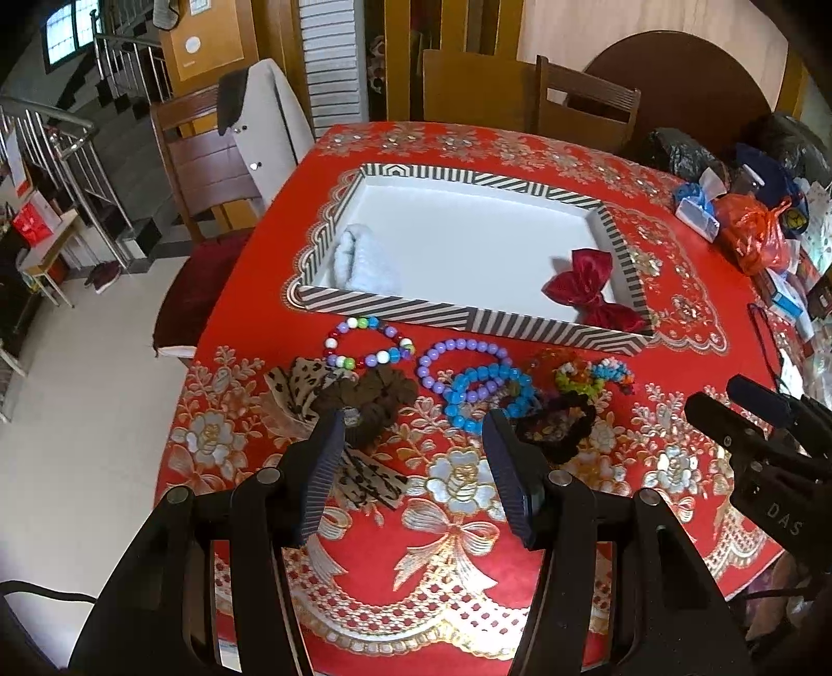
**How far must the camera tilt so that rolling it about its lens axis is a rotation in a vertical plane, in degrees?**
57

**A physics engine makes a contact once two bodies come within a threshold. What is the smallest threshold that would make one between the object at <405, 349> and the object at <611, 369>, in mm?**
153

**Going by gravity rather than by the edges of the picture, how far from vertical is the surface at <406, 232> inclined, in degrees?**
90

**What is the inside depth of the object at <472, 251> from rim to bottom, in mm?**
34

